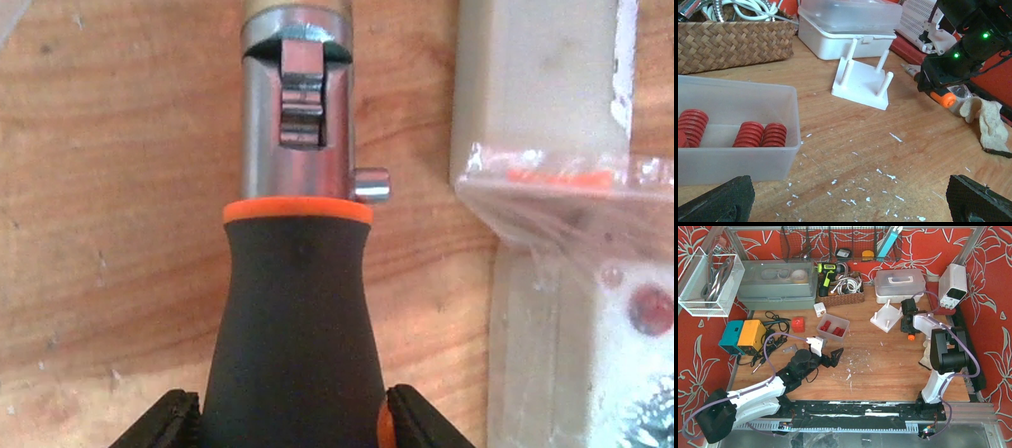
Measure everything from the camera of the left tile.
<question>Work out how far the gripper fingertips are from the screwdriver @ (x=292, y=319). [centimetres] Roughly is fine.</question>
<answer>about 2 centimetres</answer>
